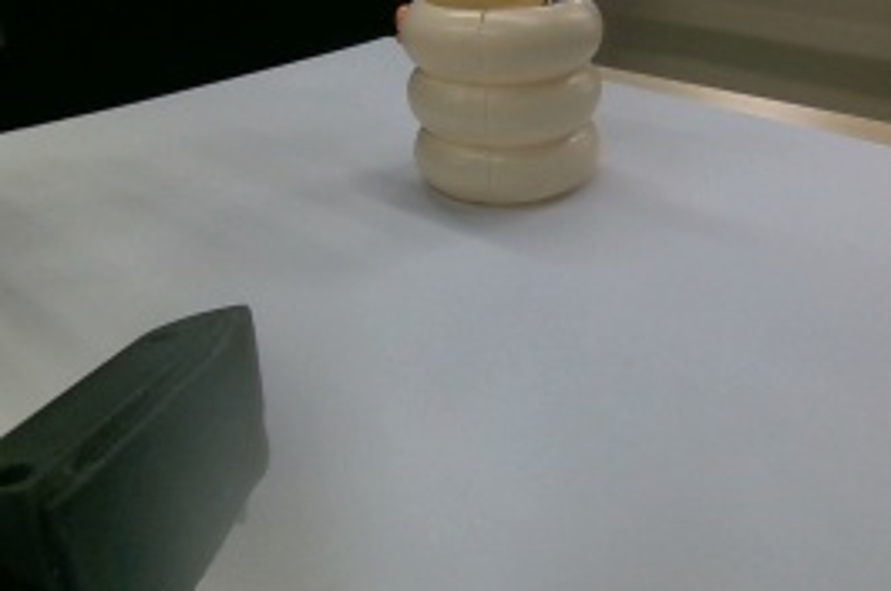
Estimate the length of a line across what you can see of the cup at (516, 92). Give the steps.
Physical size ≈ 9.8 cm
Endpoints: (408, 92), (600, 92)
Size in the image = 600 − 408 = 192 px
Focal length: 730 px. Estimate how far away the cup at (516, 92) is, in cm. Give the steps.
Distance = focal length × physical size / size in the image = 730 × 9.8 / 192 = 37.3 cm
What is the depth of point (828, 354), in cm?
27.1
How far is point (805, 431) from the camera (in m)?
0.237
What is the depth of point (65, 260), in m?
0.351
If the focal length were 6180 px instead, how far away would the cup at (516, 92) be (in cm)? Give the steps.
Distance = focal length × physical size / size in the image = 6180 × 9.8 / 192 = 315.4 cm
